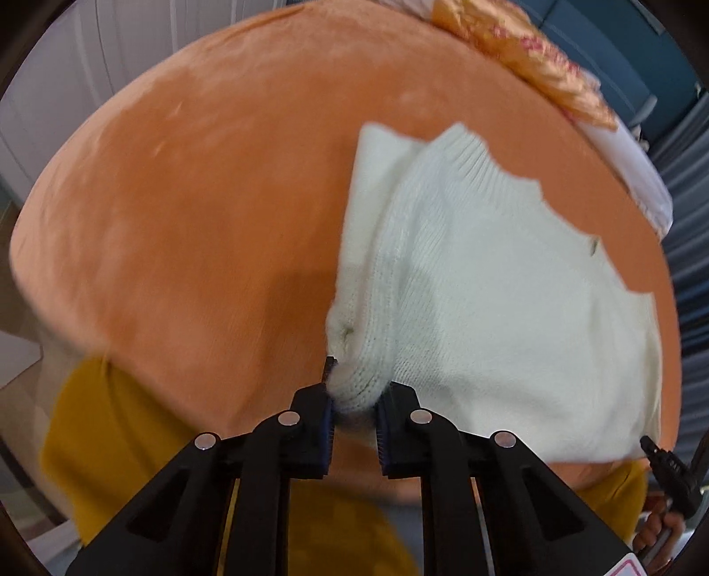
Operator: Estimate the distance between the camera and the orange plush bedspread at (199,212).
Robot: 15.3 cm.
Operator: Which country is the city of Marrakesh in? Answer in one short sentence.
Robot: Marrakesh is in Morocco.
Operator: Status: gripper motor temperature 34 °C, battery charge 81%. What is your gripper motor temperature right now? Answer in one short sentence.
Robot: My gripper motor temperature is 34 °C.
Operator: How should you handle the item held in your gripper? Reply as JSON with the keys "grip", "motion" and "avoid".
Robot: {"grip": "gentle but secure pinch on the fabric", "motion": "slow and smooth", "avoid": "snagging or stretching the fabric"}
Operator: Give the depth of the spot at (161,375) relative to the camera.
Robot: 12.0 cm.
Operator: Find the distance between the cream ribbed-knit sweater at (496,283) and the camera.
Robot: 19.2 cm.
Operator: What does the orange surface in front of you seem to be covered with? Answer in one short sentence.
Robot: It seems to be covered with a soft, plush fabric.
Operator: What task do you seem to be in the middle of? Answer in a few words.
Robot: Folding a garment
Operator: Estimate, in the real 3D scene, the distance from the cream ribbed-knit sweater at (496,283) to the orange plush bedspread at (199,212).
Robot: 21.9 cm.
